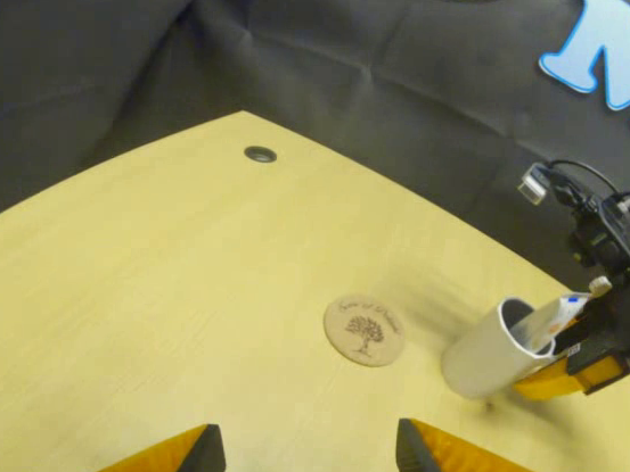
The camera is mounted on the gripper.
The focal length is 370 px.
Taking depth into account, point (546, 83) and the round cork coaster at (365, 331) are 698 millimetres apart.
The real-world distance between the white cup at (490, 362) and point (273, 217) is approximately 363 millimetres.
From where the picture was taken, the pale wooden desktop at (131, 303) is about 334 millimetres away.
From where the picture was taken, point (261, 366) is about 327 millimetres away.
